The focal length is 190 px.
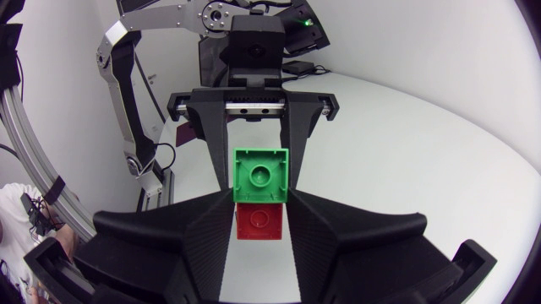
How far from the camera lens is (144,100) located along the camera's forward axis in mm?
2407

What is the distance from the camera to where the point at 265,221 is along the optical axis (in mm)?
111

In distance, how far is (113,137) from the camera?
5.178 feet

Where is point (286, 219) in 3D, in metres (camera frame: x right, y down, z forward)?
(0.041, 0.140, 0.330)

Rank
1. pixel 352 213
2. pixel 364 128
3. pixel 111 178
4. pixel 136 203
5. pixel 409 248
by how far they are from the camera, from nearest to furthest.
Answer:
pixel 409 248, pixel 352 213, pixel 364 128, pixel 111 178, pixel 136 203

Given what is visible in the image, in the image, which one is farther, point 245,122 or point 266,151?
point 245,122

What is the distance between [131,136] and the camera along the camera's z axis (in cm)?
35.9

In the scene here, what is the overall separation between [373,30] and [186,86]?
2625mm

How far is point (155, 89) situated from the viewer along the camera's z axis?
8.174 ft

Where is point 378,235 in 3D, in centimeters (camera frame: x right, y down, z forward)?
(2.5, 2.1, 3.3)

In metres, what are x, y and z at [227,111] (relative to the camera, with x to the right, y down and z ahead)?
(-0.033, -0.028, 0.175)

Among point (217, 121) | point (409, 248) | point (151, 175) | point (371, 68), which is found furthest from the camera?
point (371, 68)

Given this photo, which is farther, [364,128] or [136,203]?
[136,203]

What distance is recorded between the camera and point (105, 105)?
152.6cm

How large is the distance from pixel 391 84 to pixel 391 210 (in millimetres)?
609

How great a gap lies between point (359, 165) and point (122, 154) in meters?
2.14

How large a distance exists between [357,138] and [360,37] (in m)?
0.53

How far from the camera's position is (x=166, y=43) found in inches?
88.00

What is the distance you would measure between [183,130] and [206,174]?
1.453ft

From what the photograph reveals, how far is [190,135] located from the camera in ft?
2.59

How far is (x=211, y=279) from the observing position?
5.7cm

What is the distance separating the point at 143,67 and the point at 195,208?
3019mm

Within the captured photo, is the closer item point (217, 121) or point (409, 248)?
point (409, 248)
